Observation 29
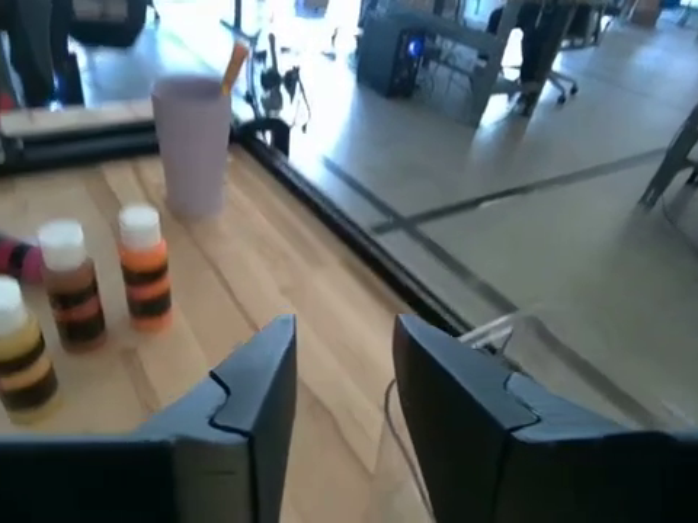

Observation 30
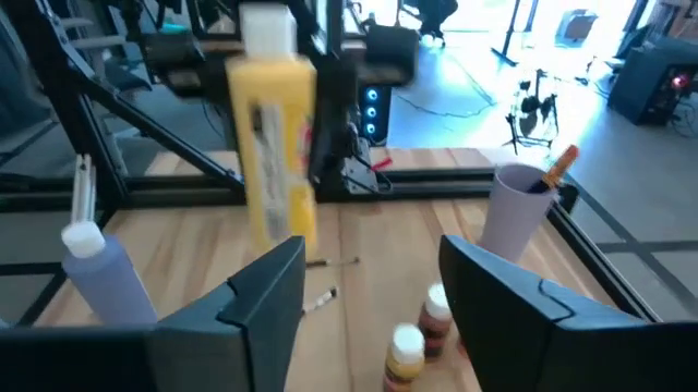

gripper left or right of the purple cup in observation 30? left
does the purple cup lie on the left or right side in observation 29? left
